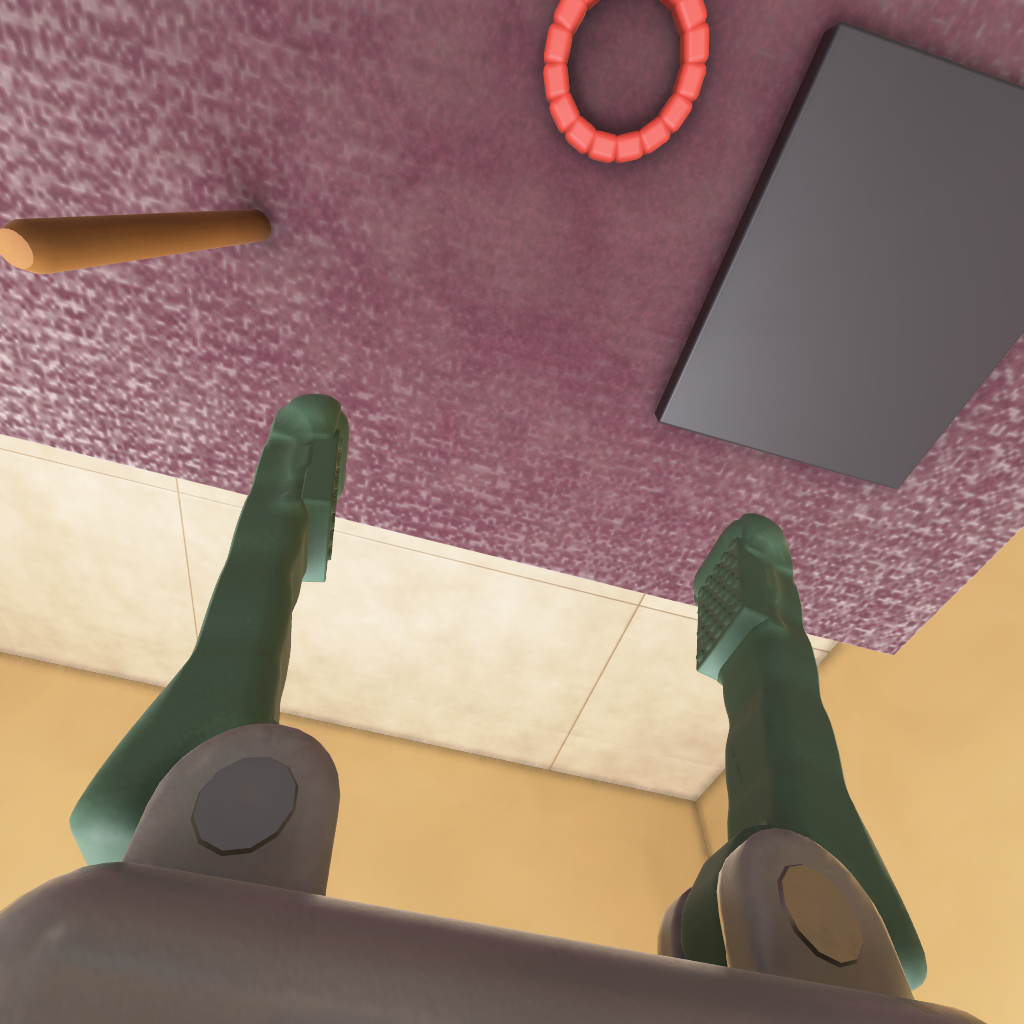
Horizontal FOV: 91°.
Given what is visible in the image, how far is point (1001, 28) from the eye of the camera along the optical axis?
0.196 meters

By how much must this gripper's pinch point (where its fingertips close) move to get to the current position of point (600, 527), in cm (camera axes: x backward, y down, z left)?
(-20.0, 1.4, -5.3)

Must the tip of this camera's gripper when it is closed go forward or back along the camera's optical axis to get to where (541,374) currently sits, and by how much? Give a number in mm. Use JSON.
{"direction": "forward", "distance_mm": 147}

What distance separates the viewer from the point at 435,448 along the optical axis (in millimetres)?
312

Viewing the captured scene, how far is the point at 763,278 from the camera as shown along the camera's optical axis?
0.776ft

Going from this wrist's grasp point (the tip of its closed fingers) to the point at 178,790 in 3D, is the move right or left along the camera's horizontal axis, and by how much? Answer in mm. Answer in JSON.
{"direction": "left", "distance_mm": 39}

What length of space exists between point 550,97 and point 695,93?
0.195 ft

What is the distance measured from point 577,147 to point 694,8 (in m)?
0.060

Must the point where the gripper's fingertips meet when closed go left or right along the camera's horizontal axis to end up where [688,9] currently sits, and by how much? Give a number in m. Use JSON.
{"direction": "right", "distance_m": 0.062}

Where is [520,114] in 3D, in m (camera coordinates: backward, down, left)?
(-0.221, -0.177, -0.004)

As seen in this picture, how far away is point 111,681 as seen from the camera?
1.622 m

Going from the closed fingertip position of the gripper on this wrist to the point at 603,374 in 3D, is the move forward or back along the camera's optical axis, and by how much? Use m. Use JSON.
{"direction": "forward", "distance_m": 0.144}

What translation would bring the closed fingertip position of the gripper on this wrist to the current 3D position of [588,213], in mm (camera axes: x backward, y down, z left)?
(-104, -141, -31)

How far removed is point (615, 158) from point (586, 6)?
0.051m

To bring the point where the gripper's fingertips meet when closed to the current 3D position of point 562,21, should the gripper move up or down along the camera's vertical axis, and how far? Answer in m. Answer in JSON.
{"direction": "up", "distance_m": 0.190}

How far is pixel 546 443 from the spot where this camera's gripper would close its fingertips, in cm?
17.4

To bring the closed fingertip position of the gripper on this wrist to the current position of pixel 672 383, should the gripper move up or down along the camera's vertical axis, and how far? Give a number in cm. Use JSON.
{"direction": "up", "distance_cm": 6.7}

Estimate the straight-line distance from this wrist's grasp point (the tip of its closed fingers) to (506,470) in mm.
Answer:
183

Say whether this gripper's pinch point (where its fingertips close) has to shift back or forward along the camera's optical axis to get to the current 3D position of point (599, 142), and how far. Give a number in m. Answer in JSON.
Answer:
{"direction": "forward", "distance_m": 0.079}

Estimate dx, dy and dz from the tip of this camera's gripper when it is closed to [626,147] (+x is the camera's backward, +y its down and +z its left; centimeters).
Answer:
(-7.9, -15.5, -4.3)
